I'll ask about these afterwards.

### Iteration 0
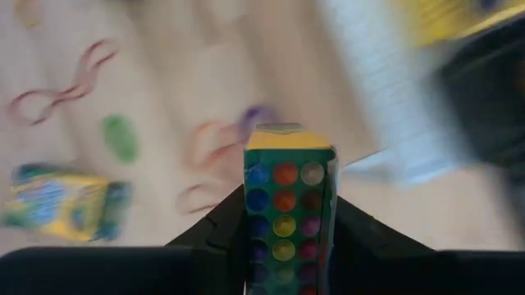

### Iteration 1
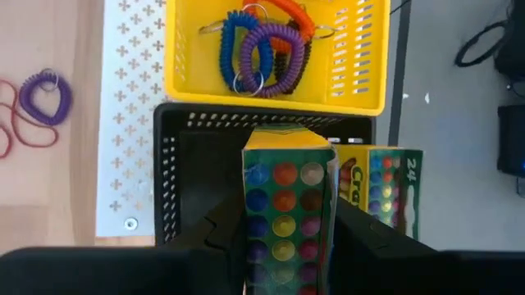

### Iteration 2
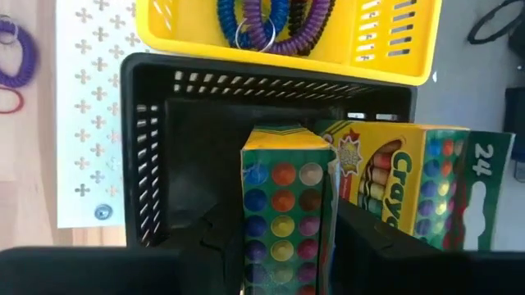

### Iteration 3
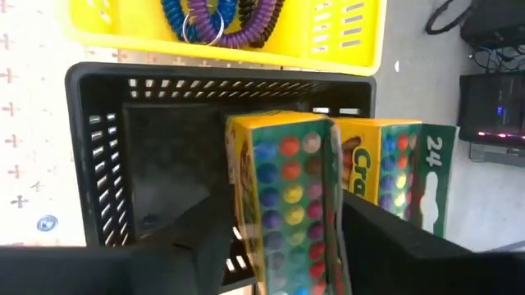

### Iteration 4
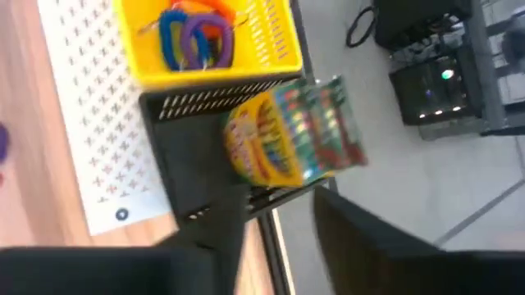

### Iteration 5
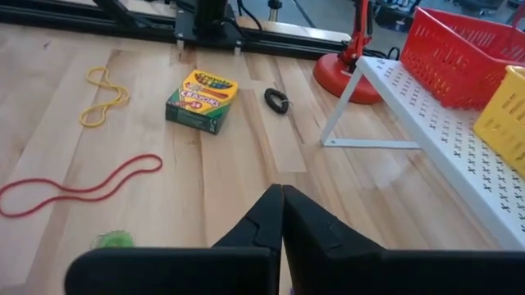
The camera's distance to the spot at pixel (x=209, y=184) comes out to 0.301 m.
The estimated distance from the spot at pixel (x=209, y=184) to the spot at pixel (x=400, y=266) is 0.279 m.
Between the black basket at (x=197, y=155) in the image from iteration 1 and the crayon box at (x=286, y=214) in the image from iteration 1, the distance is 0.141 m.
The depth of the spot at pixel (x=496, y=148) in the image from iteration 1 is 1.807 m.
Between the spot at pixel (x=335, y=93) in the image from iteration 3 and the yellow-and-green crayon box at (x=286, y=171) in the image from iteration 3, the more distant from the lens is the spot at pixel (x=335, y=93) in the image from iteration 3.
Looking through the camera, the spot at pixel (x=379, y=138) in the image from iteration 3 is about 0.099 m away.
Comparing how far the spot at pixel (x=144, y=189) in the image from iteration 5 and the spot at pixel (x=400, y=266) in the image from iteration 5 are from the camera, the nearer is the spot at pixel (x=400, y=266) in the image from iteration 5.
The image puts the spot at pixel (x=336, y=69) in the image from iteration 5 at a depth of 0.516 m.
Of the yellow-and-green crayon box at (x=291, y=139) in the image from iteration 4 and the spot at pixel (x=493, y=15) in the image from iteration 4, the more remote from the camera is the spot at pixel (x=493, y=15) in the image from iteration 4.
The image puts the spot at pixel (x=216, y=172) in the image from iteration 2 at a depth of 0.175 m.
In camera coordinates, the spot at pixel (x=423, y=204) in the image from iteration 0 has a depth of 0.368 m.
